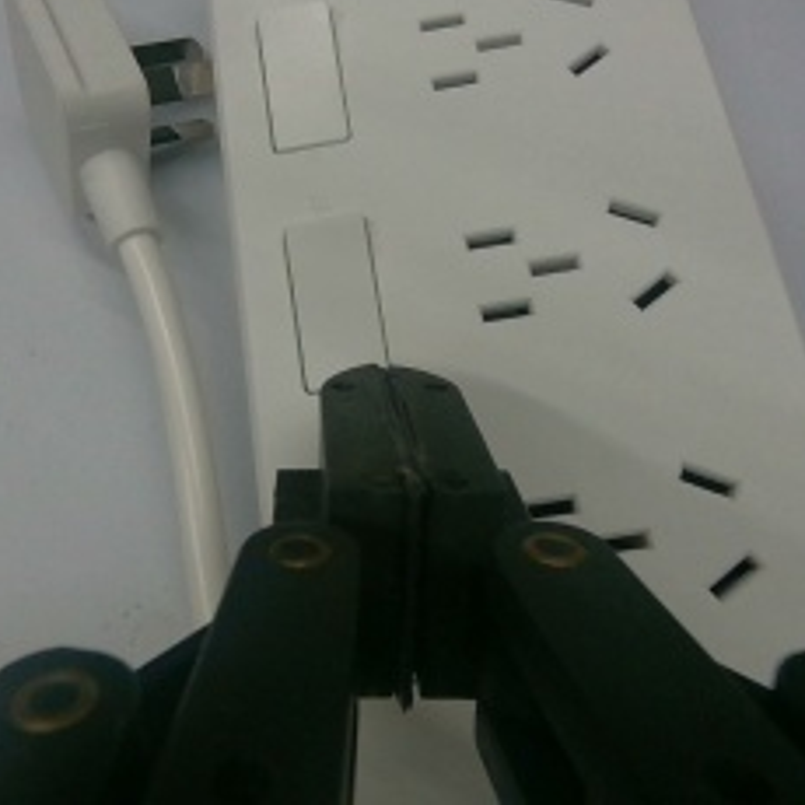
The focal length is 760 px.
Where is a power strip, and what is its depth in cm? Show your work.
Position in the image: (495, 222)
Endpoints: (248, 347), (780, 291)
Size in pixels = √((780 - 248)² + (347 - 291)²) = 535 px
True size ≈ 8.3 cm
Depth = focal length · true size / size in pixels = 760 · 8.3 / 535 = 11.8 cm
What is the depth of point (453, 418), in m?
0.085
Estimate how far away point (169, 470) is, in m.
0.145
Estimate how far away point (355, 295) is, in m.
0.124
